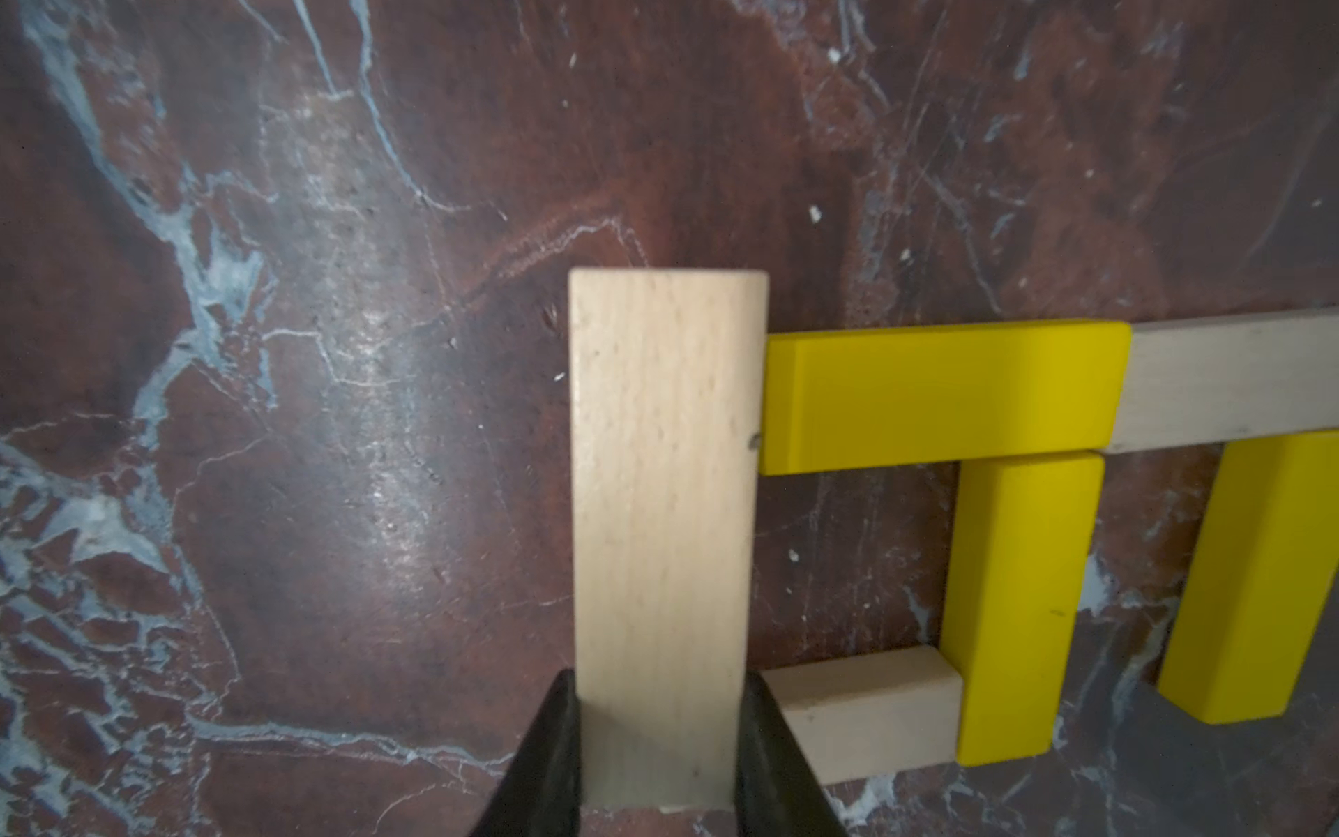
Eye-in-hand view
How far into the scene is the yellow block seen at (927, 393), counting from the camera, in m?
0.111m

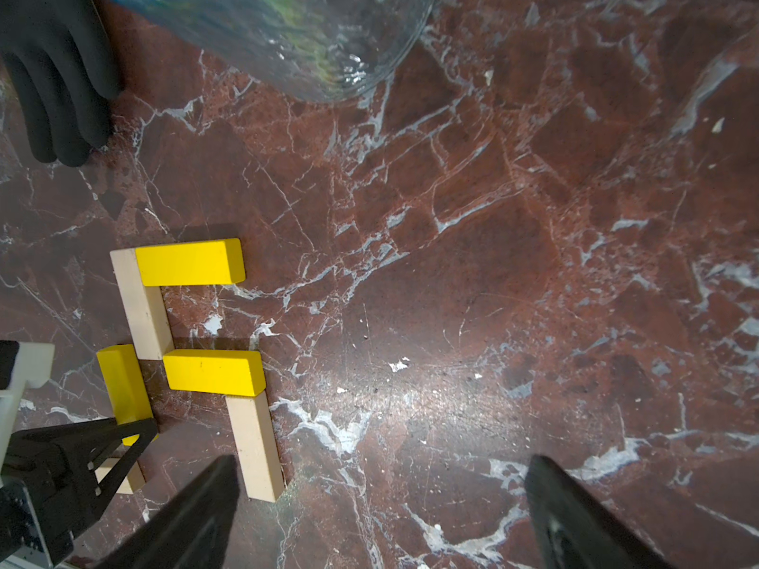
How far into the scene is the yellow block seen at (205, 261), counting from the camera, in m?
0.233m

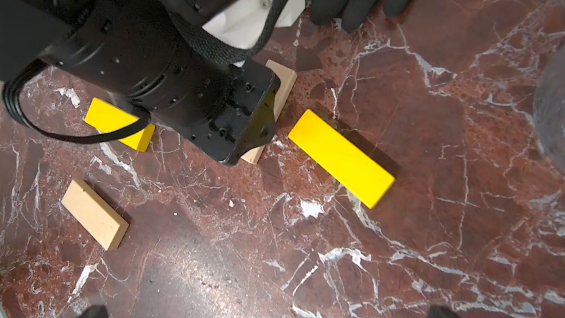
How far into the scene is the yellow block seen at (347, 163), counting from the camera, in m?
0.278m

